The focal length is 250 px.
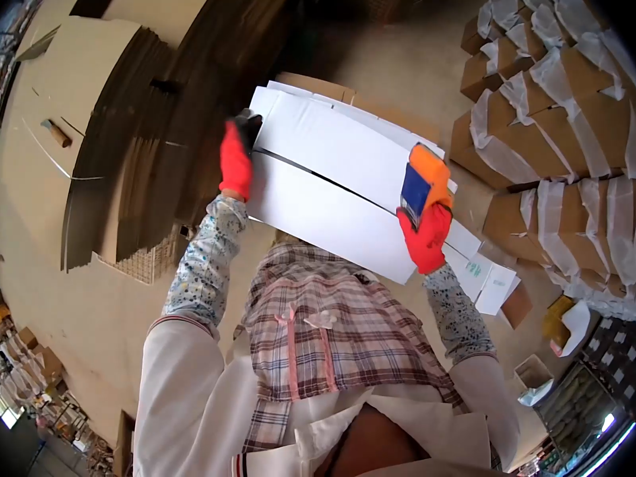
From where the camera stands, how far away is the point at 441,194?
1.179 feet

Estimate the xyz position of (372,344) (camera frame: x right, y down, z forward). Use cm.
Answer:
(6.2, 11.9, 25.5)

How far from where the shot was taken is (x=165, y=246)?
1.157 m

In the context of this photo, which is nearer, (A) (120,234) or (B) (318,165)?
(B) (318,165)

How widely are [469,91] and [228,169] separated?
4.592 ft

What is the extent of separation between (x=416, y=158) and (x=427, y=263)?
19.4 centimetres

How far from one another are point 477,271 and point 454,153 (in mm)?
670

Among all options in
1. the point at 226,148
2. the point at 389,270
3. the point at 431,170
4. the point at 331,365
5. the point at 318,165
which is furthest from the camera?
the point at 389,270

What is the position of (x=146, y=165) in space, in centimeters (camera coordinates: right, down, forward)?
(-48.6, -21.3, 55.6)

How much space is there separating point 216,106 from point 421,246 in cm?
84.2

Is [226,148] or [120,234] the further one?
[120,234]

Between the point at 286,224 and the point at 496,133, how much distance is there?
101.0 centimetres

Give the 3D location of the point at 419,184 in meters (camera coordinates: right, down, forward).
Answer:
(0.157, -0.084, 0.352)

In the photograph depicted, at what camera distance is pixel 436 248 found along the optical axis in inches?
16.25

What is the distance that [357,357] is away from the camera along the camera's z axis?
0.768ft

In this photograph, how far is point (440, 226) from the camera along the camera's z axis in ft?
1.293

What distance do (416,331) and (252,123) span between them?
0.452 m

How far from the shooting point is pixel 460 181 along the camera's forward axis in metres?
1.301

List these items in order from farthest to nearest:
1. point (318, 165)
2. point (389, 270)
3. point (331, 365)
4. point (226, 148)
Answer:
point (389, 270) → point (318, 165) → point (226, 148) → point (331, 365)

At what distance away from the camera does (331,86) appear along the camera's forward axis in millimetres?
799

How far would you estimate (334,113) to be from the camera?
418 millimetres

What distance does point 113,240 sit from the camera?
1.695ft
